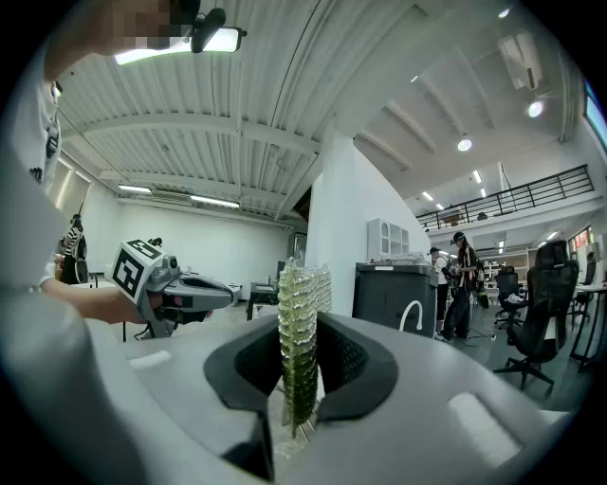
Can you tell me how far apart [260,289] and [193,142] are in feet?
7.765

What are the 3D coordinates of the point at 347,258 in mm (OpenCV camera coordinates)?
(323, 128, 1016)

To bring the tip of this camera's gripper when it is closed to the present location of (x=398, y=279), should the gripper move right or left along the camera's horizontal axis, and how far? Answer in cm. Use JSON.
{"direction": "right", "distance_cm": 59.7}

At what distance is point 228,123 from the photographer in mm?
1186

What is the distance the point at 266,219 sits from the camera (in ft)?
12.951

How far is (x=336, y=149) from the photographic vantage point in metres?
1.140

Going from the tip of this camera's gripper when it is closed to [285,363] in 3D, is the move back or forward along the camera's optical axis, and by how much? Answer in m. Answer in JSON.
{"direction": "back", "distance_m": 0.035}

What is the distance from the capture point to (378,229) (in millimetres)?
2085

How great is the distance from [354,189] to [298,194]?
1561 mm

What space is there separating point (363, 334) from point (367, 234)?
94.29 inches

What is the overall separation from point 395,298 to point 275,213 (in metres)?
3.522

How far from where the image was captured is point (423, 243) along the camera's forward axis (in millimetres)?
2819

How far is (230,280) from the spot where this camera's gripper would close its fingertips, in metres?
3.971

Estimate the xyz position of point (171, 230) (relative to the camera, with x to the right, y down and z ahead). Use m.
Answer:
(-3.541, -0.272, 3.005)

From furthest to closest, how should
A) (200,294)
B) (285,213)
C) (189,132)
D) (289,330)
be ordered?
1. (285,213)
2. (189,132)
3. (200,294)
4. (289,330)

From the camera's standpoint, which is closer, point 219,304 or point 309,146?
point 219,304

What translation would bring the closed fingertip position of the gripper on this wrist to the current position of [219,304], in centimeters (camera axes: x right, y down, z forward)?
(-12.3, 4.6, 8.5)

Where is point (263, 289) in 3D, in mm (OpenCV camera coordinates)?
(-599, 723, 2014)

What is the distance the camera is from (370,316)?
86.5 cm

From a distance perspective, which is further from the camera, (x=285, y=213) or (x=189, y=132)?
(x=285, y=213)

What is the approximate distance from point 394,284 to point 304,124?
1.777 m

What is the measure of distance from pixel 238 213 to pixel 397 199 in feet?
13.159

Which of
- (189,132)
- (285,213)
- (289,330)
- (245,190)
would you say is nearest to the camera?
(289,330)

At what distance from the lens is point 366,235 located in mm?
2198

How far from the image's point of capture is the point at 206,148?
164.6 centimetres

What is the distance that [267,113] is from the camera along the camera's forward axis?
121.2 cm

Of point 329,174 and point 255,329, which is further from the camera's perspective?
point 329,174
